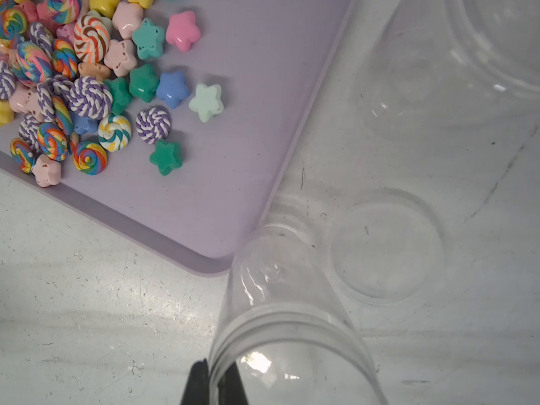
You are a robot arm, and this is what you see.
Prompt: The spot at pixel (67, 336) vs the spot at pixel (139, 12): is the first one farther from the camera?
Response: Yes.

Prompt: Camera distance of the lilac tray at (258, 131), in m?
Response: 0.205

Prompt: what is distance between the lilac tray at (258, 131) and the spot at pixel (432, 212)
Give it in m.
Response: 0.120

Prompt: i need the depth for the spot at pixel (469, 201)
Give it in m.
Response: 0.205

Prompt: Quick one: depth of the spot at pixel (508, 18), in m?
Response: 0.196

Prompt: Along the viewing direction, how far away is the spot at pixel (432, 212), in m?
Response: 0.206

